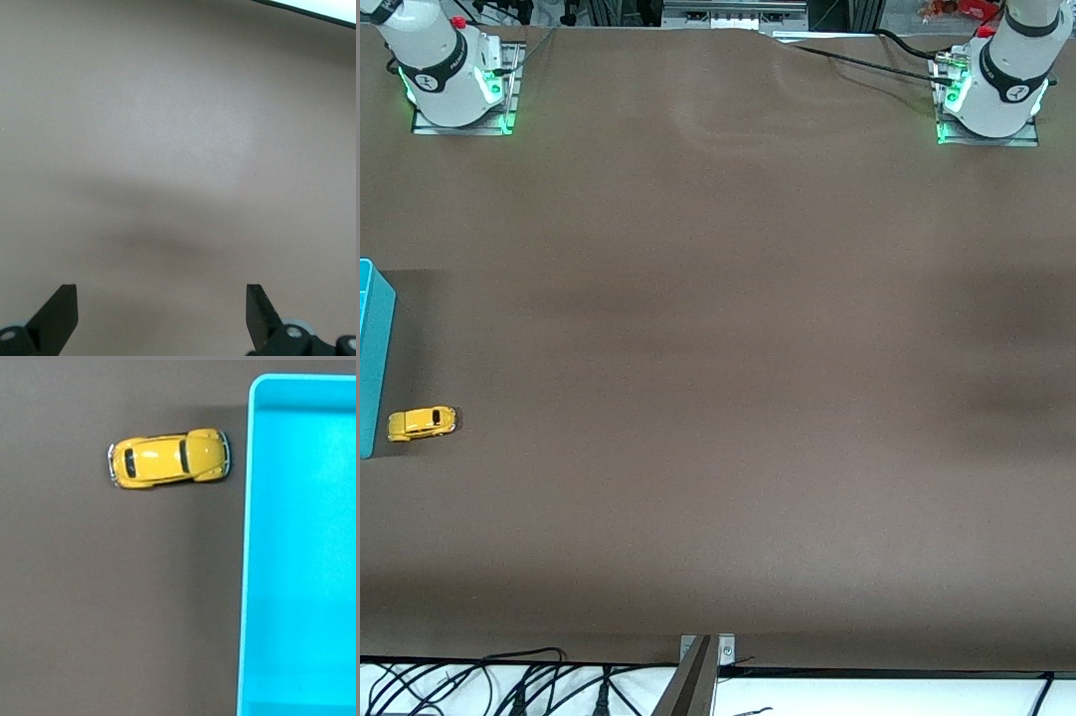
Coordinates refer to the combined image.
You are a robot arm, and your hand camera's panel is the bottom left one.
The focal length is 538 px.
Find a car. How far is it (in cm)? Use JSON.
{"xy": [168, 459], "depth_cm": 48.3}
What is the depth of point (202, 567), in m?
0.532
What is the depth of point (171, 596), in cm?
53.8
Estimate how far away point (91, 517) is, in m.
0.526
